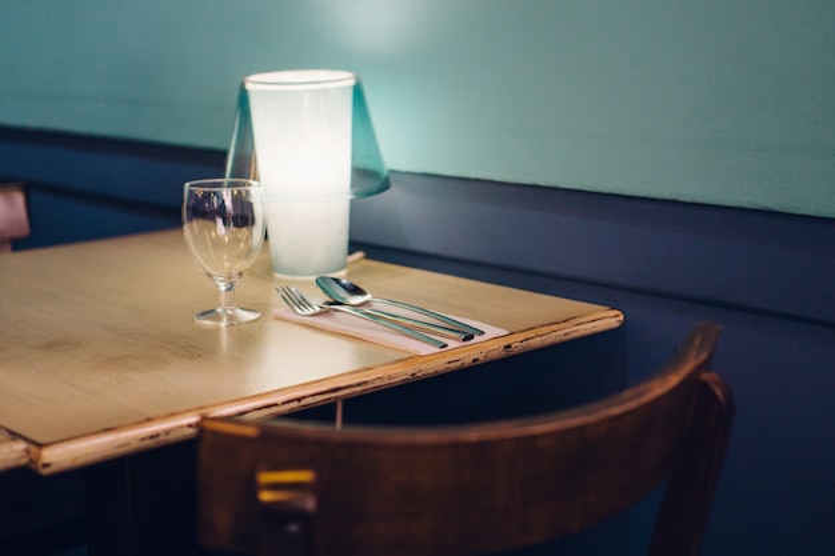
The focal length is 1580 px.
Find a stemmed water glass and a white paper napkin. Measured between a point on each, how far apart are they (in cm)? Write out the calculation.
Stemmed water glass: pixel (224, 239), depth ≈ 139.3 cm
White paper napkin: pixel (383, 332), depth ≈ 134.9 cm
Difference in the image plane ≈ 16.2 cm
Depth difference = 139.3 - 134.9 = 4.4 cm
Total distance = √(difference in the image plane² + depth difference²) = √(16.2² + 4.4²) = 16.8 cm
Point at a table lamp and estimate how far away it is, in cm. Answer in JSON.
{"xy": [306, 163], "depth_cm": 156.7}
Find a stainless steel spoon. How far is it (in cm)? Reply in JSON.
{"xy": [363, 296], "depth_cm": 144.8}
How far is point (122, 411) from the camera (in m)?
1.167
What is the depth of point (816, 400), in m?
1.408
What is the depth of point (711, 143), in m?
1.445
